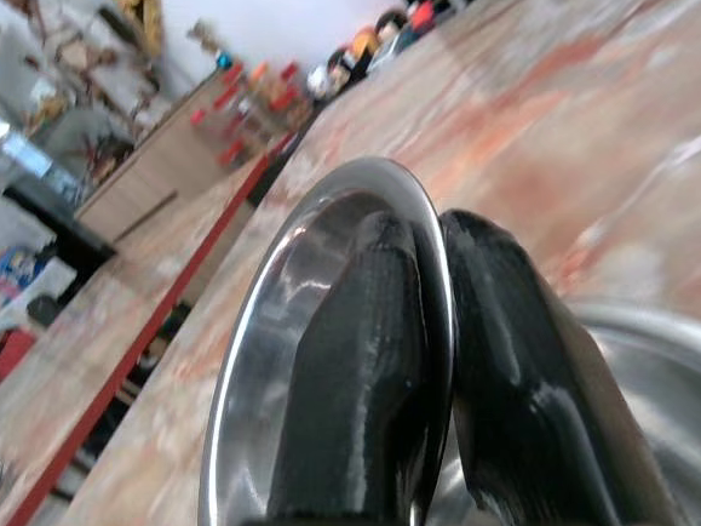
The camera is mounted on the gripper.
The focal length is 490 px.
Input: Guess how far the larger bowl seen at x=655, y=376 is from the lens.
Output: 5.0 inches
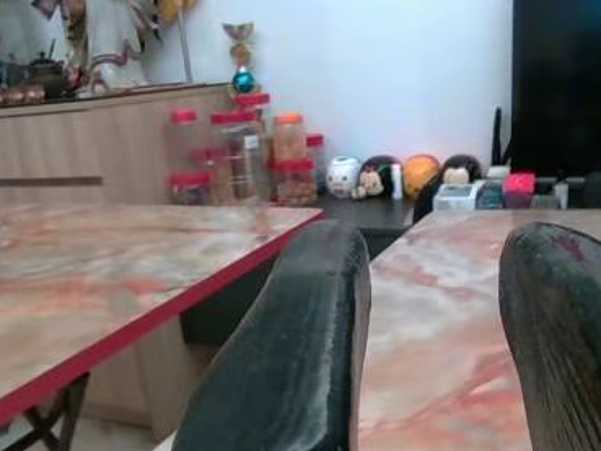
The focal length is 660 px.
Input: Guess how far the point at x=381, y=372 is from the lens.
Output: 17.7 inches
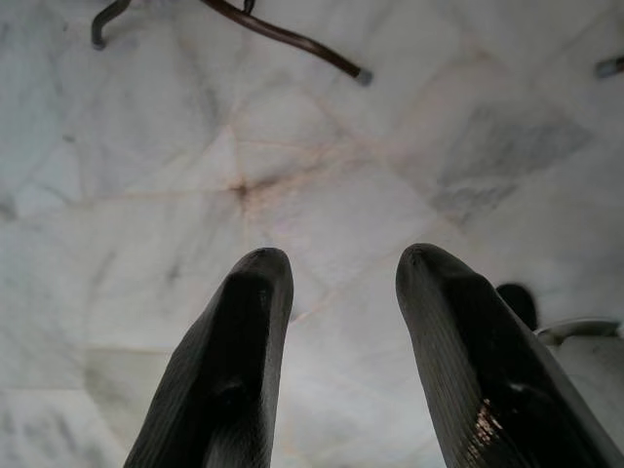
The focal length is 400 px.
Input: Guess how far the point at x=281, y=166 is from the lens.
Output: 30.3 inches
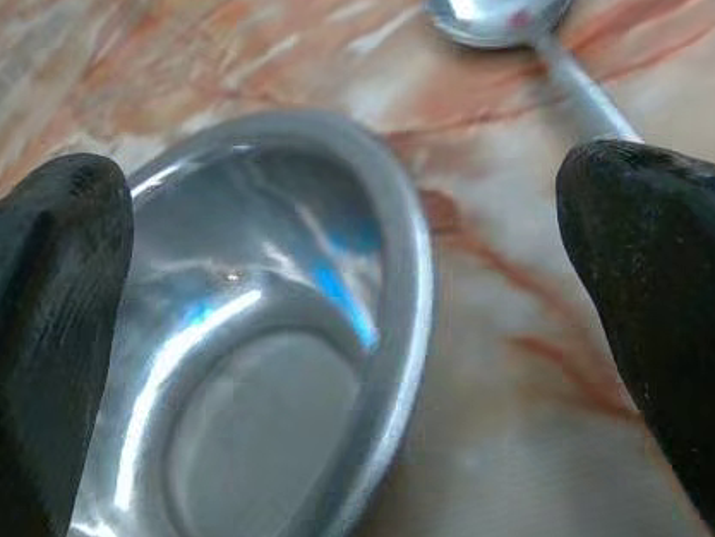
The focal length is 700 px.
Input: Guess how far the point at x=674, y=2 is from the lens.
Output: 6.6 inches
